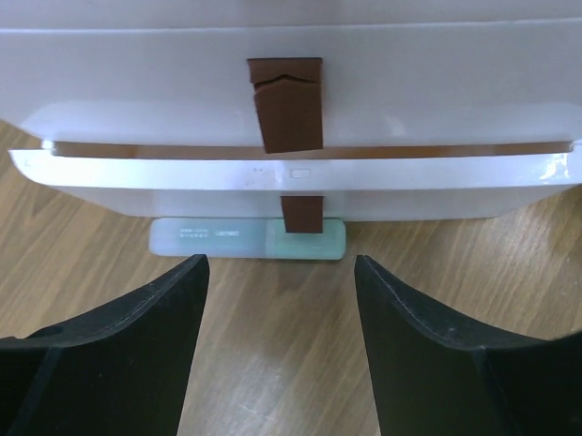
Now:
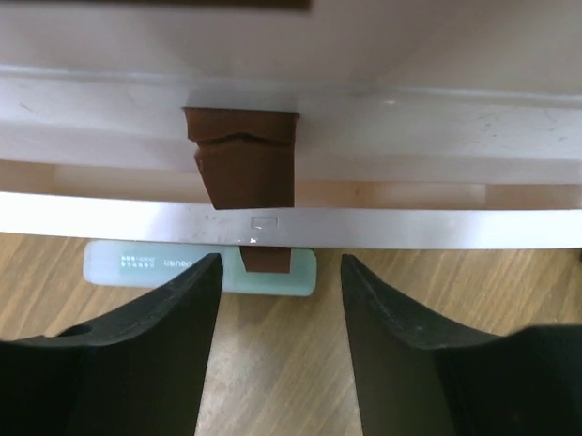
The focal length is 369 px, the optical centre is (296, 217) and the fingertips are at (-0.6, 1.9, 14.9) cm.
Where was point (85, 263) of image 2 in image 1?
[151, 238]
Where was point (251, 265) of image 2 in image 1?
[290, 224]
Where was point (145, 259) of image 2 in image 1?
[200, 230]
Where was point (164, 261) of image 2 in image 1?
[216, 231]
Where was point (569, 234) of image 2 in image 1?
[565, 173]
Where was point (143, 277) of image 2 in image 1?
[197, 246]
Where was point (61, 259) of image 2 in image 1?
[131, 237]
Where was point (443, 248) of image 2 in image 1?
[453, 189]
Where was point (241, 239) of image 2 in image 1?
[282, 187]
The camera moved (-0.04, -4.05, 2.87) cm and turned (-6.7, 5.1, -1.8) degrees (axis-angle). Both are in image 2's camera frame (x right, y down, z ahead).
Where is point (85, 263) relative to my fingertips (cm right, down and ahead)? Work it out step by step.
Match in image 1: (151, 238)
Lens distortion: small
Corrected for the turn = (151, 238) rotated by (6.7, -5.1, 1.8) degrees = (111, 189)
Shift in y = 189 - 263 = -74 px
Pixels from centre = 189 - 217 = -28 px
Depth = (focal length · move down - pixels from centre · move ahead) / shift = (369 · (-4.05) - (-28) · 2.87) / (-74) = (-1494.45 - (-80.36)) / (-74) = -1414.09 / (-74) = 19.1 cm
Right of the camera = (x - centre x) · depth / focal length = (85 - 296) · 19.1 / 369 = -10.9 cm
Down from the camera = (y - centre y) · depth / focal length = (263 - 217) · 19.1 / 369 = 2.4 cm
From the fingertips = (right, down, depth) - fingertips = (-10.9, 2.4, 19.1) - (-0.6, 1.9, 14.9) = (-10.3, 0.5, 4.2) cm
Between the fingers? no
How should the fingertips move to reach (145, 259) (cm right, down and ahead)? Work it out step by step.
Match in image 1: (200, 230)
Lens distortion: small
Corrected for the turn = (200, 230) rotated by (6.7, -5.1, 1.8) degrees = (164, 183)
Shift in y = 183 - 259 = -76 px
Pixels from centre = 183 - 217 = -34 px
Depth = (focal length · move down - pixels from centre · move ahead) / shift = (369 · (-4.05) - (-34) · 2.87) / (-76) = (-1494.45 - (-97.58)) / (-76) = -1396.87 / (-76) = 18.4 cm
Right of the camera = (x - centre x) · depth / focal length = (145 - 296) · 18.4 / 369 = -7.5 cm
Down from the camera = (y - centre y) · depth / focal length = (259 - 217) · 18.4 / 369 = 2.1 cm
From the fingertips = (right, down, depth) - fingertips = (-7.5, 2.1, 18.4) - (-0.6, 1.9, 14.9) = (-6.9, 0.2, 3.5) cm
Between the fingers? no
